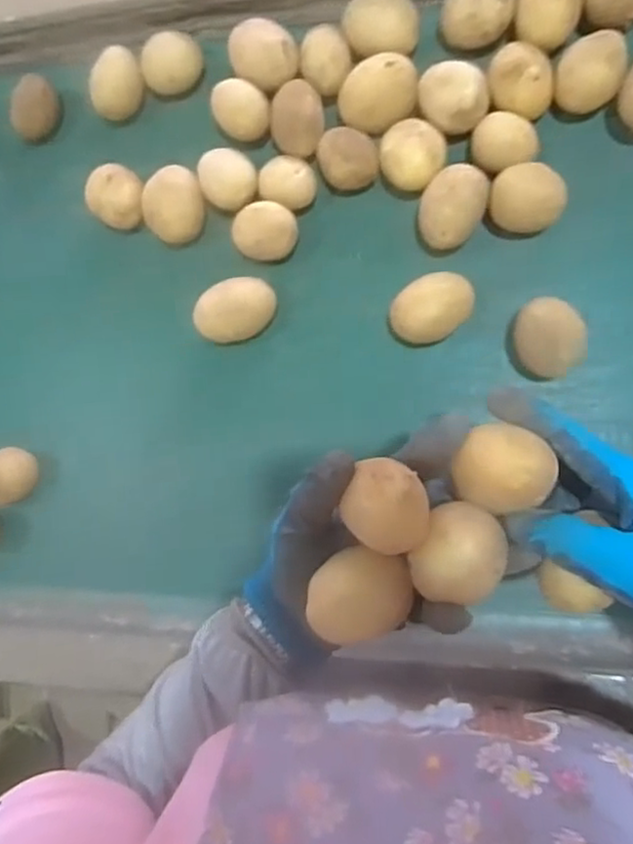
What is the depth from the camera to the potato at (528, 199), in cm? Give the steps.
Opposite edges: (489, 199), (568, 199)
Real span across the line of sight ≈ 5.8 cm
Span in the image = 568 - 489 = 79 px
Focal length ≈ 660 px
Depth = focal length * real span / span in the image = 660 * 5.8 / 79 = 48.5 cm
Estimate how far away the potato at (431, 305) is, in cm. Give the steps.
Opposite edges: (388, 309), (473, 309)
Real span across the line of sight ≈ 6.5 cm
Span in the image = 473 - 388 = 85 px
Depth = focal length * real span / span in the image = 660 * 6.5 / 85 = 50.5 cm
